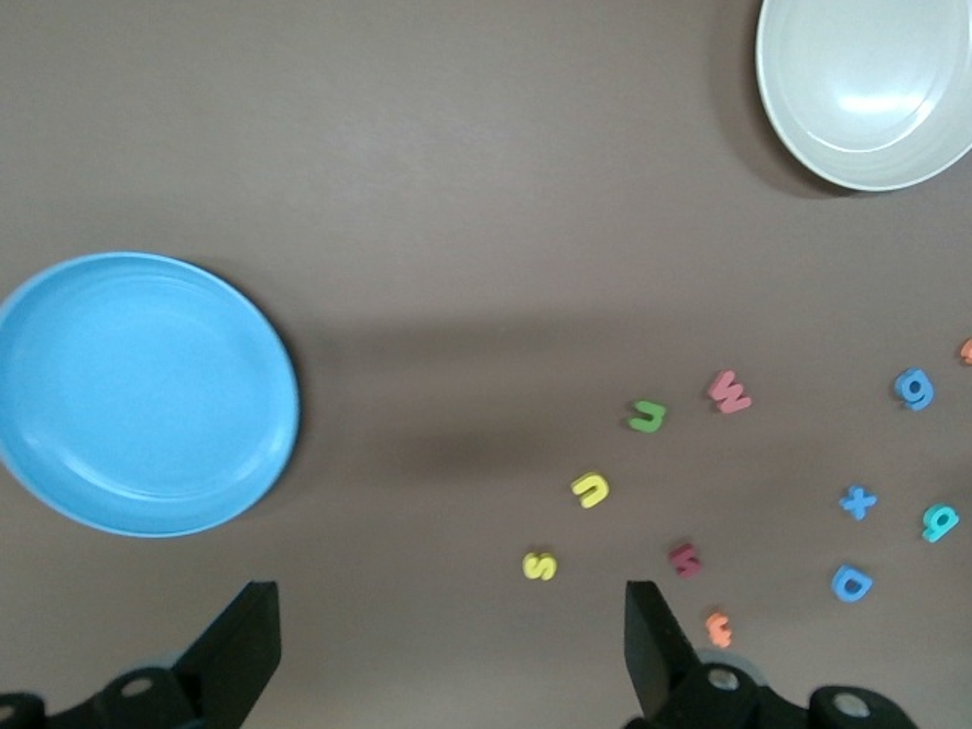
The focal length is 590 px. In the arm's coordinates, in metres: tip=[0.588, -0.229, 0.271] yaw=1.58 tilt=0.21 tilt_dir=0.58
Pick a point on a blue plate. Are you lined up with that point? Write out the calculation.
Blue plate: at (149, 406)
Spot straight below the gripper: (432, 359)
Gap right in the image ≈ -0.199 m
Gap up in the image ≈ -0.021 m
Image right, in the arm's axes = (cos(yaw), sin(yaw)) = (cos(1.58), sin(1.58)) = (-0.009, 1.000)
Image up, in the arm's axes = (-sin(yaw), cos(yaw)) = (-1.000, -0.009)
Move = gap right × image right + gap up × image up = -0.199 × (-0.009, 1.000) + (-0.021) × (-1.000, -0.009) = (0.023, -0.199) m
Target = tip + move = (0.588, -0.229) + (0.023, -0.199) = (0.611, -0.428) m
Length of the move = √(0.023² + (-0.199)²) = 0.200 m
Lined up (within 0.02 m)? 0.200 ≥ 0.02, so no
